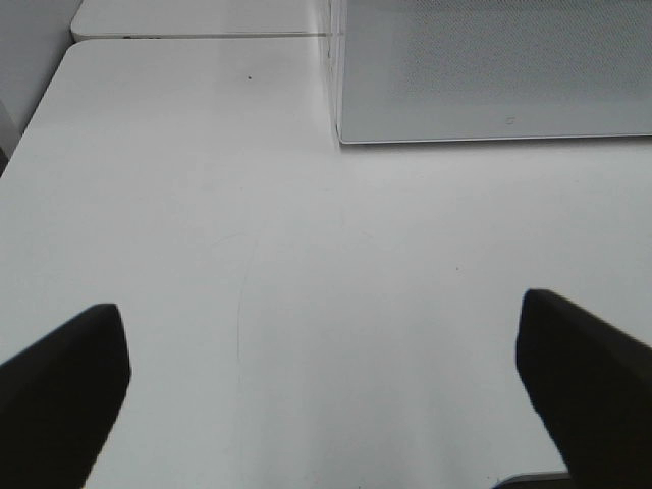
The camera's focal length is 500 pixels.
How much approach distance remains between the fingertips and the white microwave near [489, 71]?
About 38.6cm.
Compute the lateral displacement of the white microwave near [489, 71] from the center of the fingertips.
16.0cm to the right.
